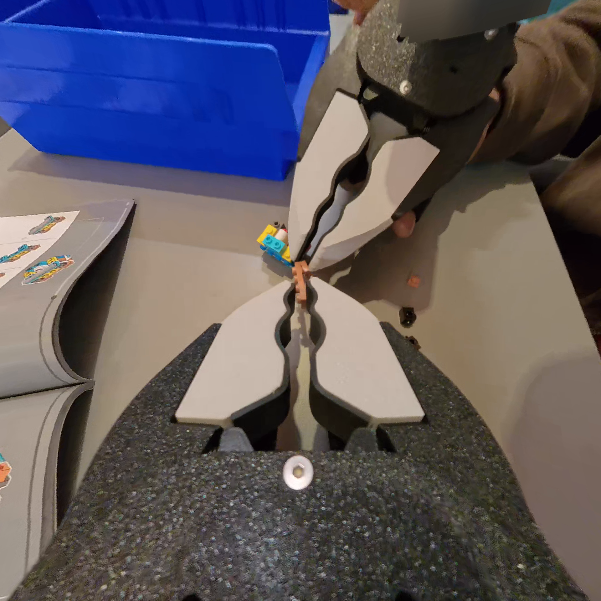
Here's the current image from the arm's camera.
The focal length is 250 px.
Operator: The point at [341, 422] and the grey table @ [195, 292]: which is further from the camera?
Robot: grey table @ [195, 292]
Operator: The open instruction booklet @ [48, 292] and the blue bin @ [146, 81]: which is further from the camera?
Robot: blue bin
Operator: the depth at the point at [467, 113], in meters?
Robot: 0.126
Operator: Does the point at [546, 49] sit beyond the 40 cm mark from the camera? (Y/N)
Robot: N
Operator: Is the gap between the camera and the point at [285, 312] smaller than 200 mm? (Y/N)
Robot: Y
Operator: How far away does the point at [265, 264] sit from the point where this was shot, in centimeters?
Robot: 20.4
